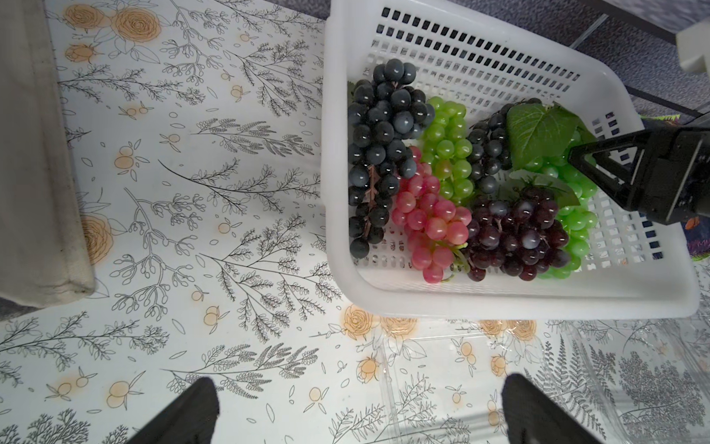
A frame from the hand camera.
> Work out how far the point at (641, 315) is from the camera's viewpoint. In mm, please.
about 233 millimeters
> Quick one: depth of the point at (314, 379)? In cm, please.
about 24.0 centimeters
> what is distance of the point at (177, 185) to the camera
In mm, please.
about 251 millimeters
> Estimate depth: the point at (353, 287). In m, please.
about 0.164 meters
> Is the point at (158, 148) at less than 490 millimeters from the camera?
yes
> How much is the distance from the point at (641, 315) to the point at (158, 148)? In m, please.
about 0.420 meters
